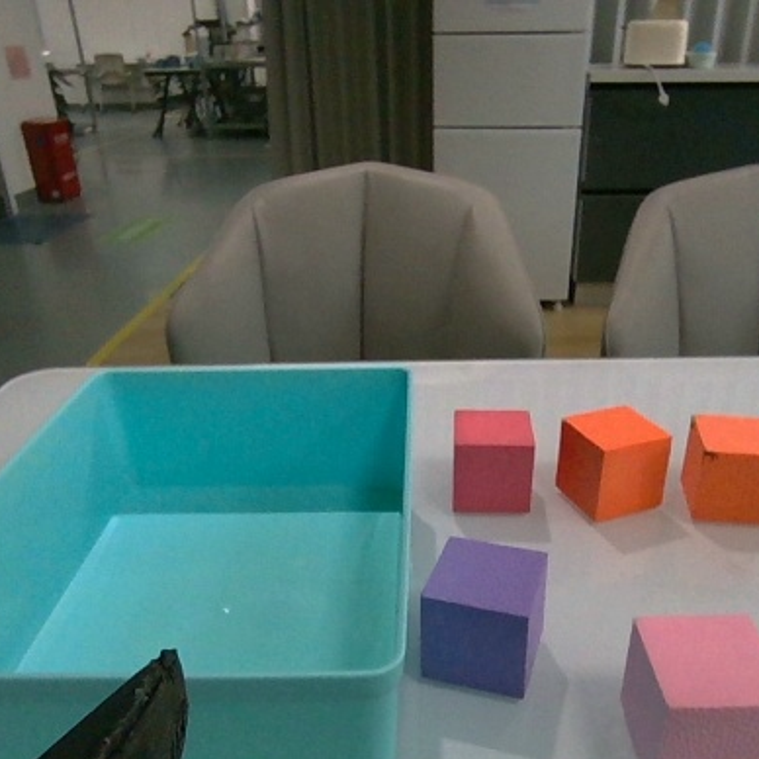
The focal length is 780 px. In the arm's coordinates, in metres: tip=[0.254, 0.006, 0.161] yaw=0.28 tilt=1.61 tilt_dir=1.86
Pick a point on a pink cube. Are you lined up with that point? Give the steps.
Pink cube: pixel (707, 701)
Where the gripper would land if it went straight down: below the picture
Error right in the picture ≈ 0.128 m
Error up in the picture ≈ 0.181 m
Picture right, in the arm's axes = (cos(yaw), sin(yaw)) = (cos(0.28), sin(0.28)) = (0.961, 0.276)
Picture up, in the arm's axes = (-sin(yaw), cos(yaw)) = (-0.276, 0.961)
Move = error right × picture right + error up × picture up = 0.128 × (0.961, 0.276) + 0.181 × (-0.276, 0.961) = (0.073, 0.209) m
Goal = tip + move = (0.254, 0.006) + (0.073, 0.209) = (0.327, 0.215) m
Distance to move = √(0.073² + 0.209²) = 0.221 m
Lined up (within 0.02 m)? 0.221 ≥ 0.02, so no
